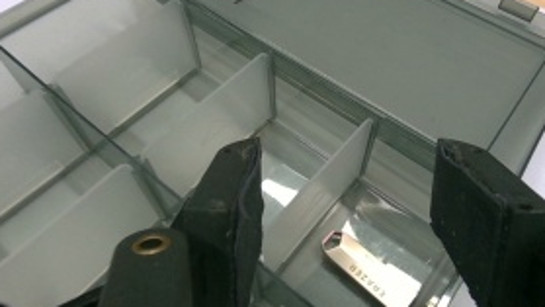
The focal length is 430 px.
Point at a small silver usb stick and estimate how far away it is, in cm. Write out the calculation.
Pixel: (377, 276)
Endpoints: (330, 234), (411, 302)
Apparent span = √((411 - 330)² + (302 - 234)²) = 106 px
Real span ≈ 3.7 cm
Depth = focal length × real span / apparent span = 430 × 3.7 / 106 = 15.0 cm
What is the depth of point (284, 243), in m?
0.143
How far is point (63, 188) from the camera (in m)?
0.172
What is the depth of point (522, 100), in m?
0.201
